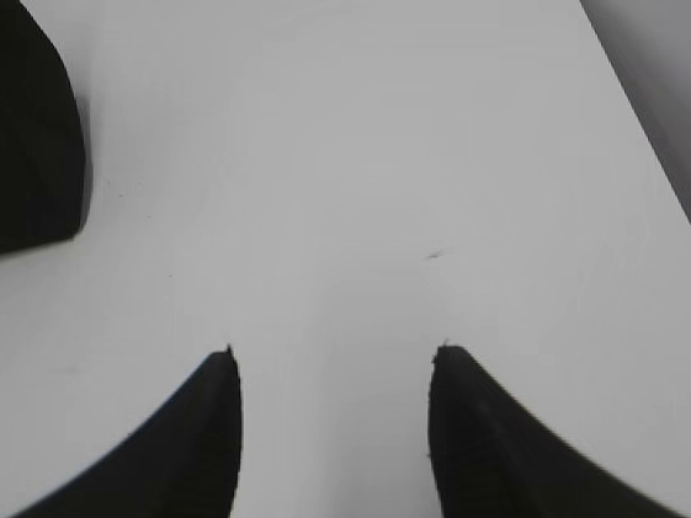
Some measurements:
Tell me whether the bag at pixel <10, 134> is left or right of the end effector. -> Left
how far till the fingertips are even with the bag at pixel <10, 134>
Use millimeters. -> About 240mm
